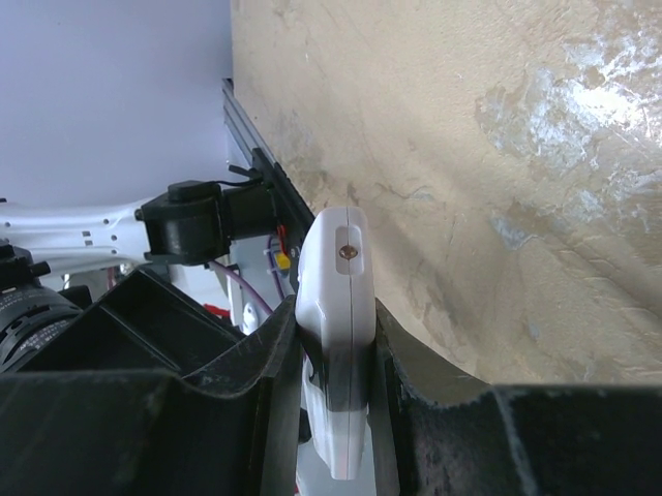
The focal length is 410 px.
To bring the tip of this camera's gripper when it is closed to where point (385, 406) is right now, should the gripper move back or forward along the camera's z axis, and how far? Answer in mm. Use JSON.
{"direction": "back", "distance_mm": 65}

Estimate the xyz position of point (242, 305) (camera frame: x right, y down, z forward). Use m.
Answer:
(-0.205, 0.109, 0.866)

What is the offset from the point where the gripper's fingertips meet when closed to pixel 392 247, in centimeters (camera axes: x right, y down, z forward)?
(4.0, -2.3, 14.3)

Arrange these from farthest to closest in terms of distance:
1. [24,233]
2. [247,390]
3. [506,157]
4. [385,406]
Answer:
[24,233] > [506,157] > [385,406] > [247,390]

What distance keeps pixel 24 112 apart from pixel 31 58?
0.079 m

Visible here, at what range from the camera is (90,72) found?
0.572 m

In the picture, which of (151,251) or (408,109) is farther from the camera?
(151,251)

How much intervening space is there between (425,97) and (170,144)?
0.582 m

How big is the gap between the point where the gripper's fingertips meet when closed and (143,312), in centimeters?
9.8

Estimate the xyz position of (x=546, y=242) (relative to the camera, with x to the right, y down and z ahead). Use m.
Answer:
(0.089, -0.005, 0.174)

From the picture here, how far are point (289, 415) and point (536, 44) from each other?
0.164 meters

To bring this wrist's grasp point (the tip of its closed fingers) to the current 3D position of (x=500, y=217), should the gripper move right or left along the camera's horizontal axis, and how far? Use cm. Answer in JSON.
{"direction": "right", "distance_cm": 7.9}

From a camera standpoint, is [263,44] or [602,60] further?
[263,44]

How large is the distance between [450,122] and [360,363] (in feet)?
0.493

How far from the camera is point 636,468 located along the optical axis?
3.0 centimetres

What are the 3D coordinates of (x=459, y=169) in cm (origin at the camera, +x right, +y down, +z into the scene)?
(6.3, -4.4, 21.4)

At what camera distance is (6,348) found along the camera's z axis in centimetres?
21.1

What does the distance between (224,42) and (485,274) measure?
582 millimetres

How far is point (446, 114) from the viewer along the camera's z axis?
214 millimetres

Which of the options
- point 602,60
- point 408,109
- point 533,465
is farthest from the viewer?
point 408,109

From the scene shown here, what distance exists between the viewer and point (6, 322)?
0.228 metres

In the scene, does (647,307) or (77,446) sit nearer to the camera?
(77,446)

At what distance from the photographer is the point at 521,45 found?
16.5 cm

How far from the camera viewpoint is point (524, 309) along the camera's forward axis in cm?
19.2

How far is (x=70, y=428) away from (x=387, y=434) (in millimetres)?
61

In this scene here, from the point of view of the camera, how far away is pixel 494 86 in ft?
0.595

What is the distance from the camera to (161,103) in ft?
2.105
